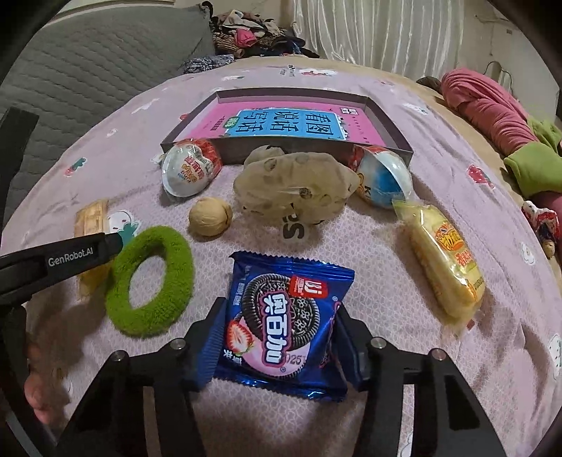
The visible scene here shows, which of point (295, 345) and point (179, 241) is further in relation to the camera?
point (179, 241)

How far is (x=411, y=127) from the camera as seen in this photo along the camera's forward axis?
0.309 metres

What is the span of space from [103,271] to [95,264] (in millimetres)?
45

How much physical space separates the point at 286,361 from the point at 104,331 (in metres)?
0.128

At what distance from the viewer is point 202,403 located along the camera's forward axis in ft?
0.280

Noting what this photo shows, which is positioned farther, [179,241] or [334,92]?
[334,92]

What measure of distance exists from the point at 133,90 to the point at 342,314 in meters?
1.013

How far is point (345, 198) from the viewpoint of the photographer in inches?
4.72

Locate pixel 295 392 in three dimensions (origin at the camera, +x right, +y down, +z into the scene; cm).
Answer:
(0.8, 7.2, 8.8)

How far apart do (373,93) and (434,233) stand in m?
0.485

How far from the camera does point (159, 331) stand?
0.111 meters

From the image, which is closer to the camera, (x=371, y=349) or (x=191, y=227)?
(x=371, y=349)

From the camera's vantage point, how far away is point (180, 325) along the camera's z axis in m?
0.115

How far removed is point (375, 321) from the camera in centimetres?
11.3

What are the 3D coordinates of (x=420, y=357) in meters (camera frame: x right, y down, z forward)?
(0.057, 0.045, 0.065)

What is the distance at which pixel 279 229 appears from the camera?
160mm

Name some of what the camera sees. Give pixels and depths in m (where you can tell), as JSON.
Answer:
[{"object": "green fuzzy ring", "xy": [151, 281]}, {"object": "walnut", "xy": [210, 220], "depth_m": 0.149}, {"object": "crumpled clear bag", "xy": [295, 183]}, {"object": "shallow dark box", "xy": [295, 95], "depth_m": 0.343}, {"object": "blue Oreo packet", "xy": [281, 316], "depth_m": 0.098}]

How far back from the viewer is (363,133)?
0.897 feet
